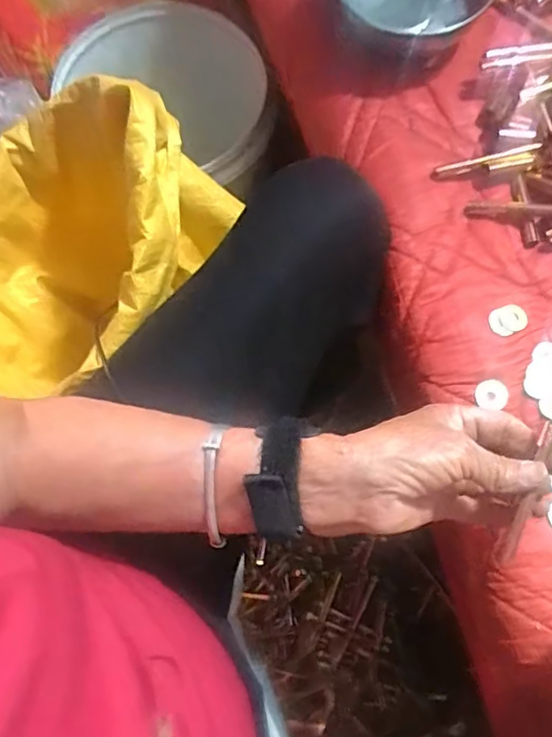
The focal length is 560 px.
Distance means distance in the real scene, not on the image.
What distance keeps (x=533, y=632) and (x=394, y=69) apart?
17.93 inches

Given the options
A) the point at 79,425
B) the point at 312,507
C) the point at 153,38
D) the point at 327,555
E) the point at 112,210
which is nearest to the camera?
the point at 312,507

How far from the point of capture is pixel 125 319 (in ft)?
1.73

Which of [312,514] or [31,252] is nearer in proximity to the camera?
[312,514]

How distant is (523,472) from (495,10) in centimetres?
42.8

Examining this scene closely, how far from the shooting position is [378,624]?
0.65m

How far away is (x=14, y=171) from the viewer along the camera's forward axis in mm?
610

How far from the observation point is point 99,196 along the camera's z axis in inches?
24.50

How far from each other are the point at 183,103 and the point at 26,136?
0.45 metres

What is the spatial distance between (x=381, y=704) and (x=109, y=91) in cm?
70.3

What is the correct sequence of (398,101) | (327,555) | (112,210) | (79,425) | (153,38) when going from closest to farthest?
(79,425) → (398,101) → (112,210) → (327,555) → (153,38)

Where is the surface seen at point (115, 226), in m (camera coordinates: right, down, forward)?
(-0.166, -0.149, 0.651)

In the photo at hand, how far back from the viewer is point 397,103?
484 mm

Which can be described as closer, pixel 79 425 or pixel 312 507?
pixel 312 507

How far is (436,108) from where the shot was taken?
1.573 ft

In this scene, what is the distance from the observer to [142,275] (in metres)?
0.51

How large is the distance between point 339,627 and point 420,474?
0.44 meters

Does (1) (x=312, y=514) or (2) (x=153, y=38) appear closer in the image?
(1) (x=312, y=514)

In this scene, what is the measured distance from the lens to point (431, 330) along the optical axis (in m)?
0.42

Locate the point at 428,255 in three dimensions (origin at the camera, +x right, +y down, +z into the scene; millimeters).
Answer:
(123, -88, 436)

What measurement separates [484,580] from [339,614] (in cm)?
33.7

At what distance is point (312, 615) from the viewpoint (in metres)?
0.67

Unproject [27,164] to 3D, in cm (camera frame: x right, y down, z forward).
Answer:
(-23.7, -19.7, 60.8)
